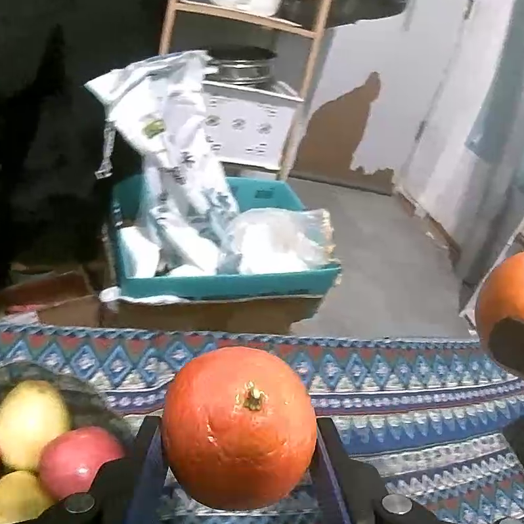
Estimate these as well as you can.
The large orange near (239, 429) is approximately 0.040 metres in width.
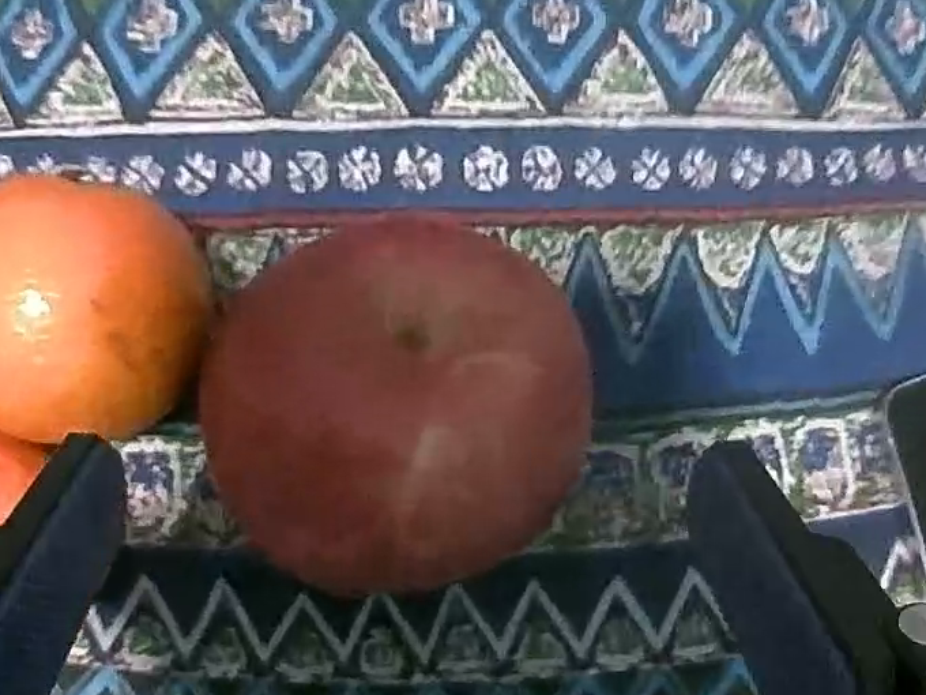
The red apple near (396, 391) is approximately 0.068 metres in width.
